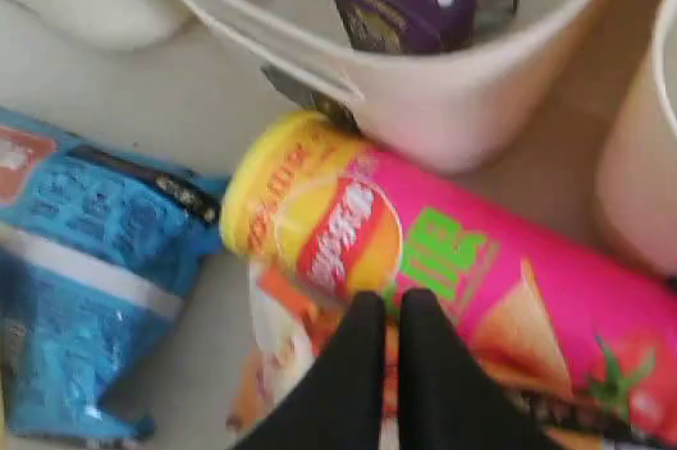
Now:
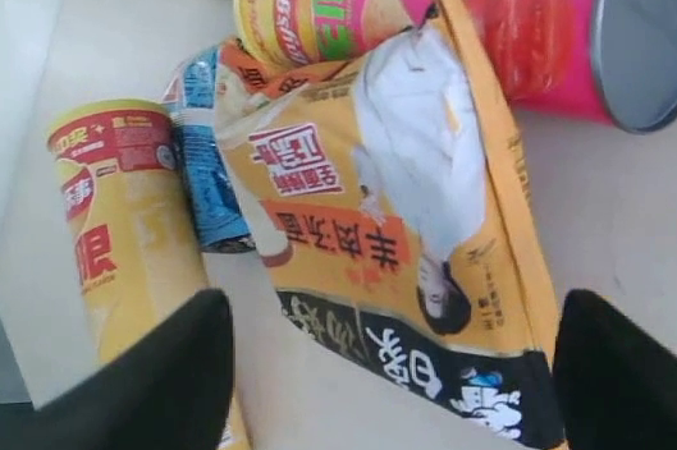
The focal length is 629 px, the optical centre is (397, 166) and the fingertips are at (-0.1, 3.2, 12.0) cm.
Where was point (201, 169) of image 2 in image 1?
[74, 351]
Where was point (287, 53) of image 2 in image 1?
[307, 271]
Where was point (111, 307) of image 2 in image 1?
out of view
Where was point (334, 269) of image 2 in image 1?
out of view
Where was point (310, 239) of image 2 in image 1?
out of view
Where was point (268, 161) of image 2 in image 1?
out of view
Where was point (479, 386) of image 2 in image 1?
out of view
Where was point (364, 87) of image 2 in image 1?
out of view
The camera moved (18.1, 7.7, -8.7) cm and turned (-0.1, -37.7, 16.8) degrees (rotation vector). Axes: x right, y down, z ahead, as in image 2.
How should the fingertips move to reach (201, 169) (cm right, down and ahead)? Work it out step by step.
In image 1: (74, 351)
Lens distortion: small
With the camera's turn undone = (74, 351) rotated by (0.1, 37.7, -16.8) degrees = (570, 356)
Parallax in x = 570 − 201 = 369 px
Pixels from centre = 570 − 397 = 173 px
Depth = (focal length × move right − pixels from centre × move ahead) ÷ parallax = (629 × 18.1 − 173 × (-8.7)) ÷ 369 = (11384.9 − (-1505.1)) ÷ 369 = 12890 ÷ 369 = 34.9 cm
Right of the camera = (x − centre x) × depth ÷ focal length = (201 − 397) × 34.9 ÷ 629 = -10.9 cm
Down from the camera = (y − centre y) × depth ÷ focal length = (169 − 166) × 34.9 ÷ 629 = 0.2 cm
Offset = (right, down, depth) − fingertips = (-10.9, 0.2, 34.9) − (-0.1, 3.2, 12.0) = (-10.8, -3.0, 22.9) cm
Would closing now pinch that exact spot? no
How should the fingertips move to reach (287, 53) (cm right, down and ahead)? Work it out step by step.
In image 1: (307, 271)
Lens distortion: small
With the camera's turn undone = (307, 271) rotated by (0.1, 37.7, -16.8) degrees = (790, 242)
Parallax in x = 790 − 287 = 503 px
Pixels from centre = 790 − 397 = 393 px
Depth = (focal length × move right − pixels from centre × move ahead) ÷ parallax = (629 × 18.1 − 393 × (-8.7)) ÷ 503 = (11384.9 − (-3419.1)) ÷ 503 = 14804 ÷ 503 = 29.4 cm
Right of the camera = (x − centre x) × depth ÷ focal length = (287 − 397) × 29.4 ÷ 629 = -5.1 cm
Down from the camera = (y − centre y) × depth ÷ focal length = (53 − 166) × 29.4 ÷ 629 = -5.3 cm
Offset = (right, down, depth) − fingertips = (-5.1, -5.3, 29.4) − (-0.1, 3.2, 12.0) = (-5.0, -8.5, 17.4) cm
Would closing now pinch that exact spot? no
